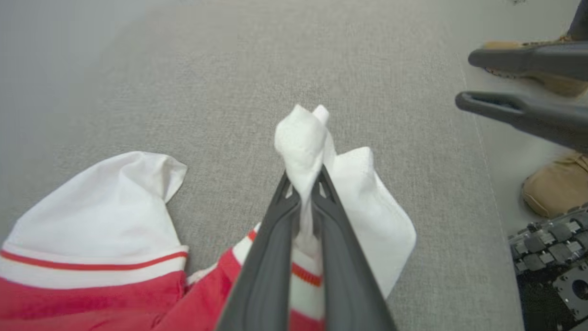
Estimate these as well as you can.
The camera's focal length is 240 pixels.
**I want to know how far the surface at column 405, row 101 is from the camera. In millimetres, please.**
211 millimetres or so.

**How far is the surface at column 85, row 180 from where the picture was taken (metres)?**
The camera is 0.160 metres from the surface at column 85, row 180.

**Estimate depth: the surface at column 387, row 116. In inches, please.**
8.0 inches.

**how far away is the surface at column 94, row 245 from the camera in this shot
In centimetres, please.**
Roughly 15.1 centimetres from the viewpoint.

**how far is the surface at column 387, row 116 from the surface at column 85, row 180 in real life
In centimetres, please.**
23.9 centimetres

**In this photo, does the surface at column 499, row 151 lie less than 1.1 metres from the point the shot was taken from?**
Yes

